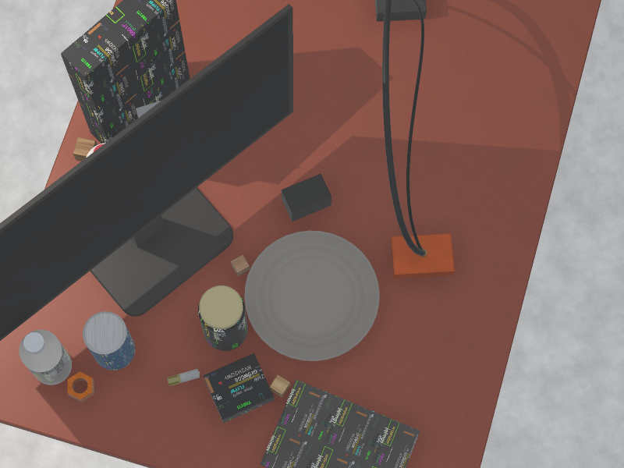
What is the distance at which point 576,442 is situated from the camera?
3.017 metres

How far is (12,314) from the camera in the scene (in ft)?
6.670

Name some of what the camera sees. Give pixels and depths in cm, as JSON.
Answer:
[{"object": "plate", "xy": [312, 296], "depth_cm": 221.2}, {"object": "jar", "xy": [223, 317], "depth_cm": 204.9}]

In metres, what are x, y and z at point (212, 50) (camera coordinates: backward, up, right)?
(-2.345, 0.312, -0.169)

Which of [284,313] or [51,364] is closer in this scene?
[51,364]

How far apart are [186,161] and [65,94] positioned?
1295mm

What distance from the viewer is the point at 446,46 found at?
2.352 m

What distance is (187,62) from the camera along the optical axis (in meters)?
2.338

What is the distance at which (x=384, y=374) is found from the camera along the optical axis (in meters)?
2.178

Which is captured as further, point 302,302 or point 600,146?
point 600,146

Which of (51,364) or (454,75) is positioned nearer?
(51,364)

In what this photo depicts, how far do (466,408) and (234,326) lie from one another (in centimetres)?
39.4

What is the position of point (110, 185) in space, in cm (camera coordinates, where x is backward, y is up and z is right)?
(-190.1, 6.7, -27.7)

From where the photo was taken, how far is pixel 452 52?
7.705 ft

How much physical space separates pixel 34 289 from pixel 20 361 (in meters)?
0.209

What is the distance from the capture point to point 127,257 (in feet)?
7.289

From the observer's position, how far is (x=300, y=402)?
2148 mm

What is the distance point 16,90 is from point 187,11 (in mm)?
1012
